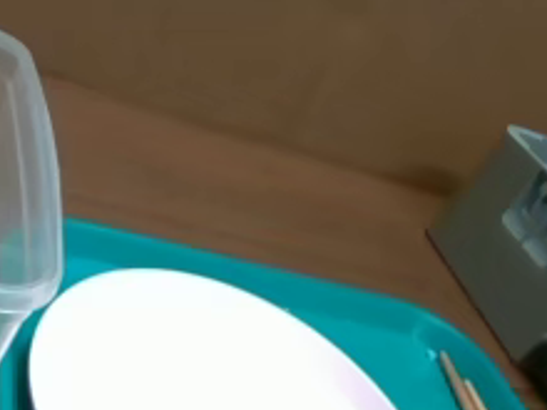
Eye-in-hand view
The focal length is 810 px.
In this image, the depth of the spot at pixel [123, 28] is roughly 0.59 meters.
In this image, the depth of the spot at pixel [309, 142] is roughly 0.70 meters.
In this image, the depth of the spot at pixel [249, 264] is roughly 0.47 meters.
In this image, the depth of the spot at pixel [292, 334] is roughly 0.42 meters.
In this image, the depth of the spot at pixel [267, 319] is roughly 0.42 meters.
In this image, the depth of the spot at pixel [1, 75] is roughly 0.34 meters.
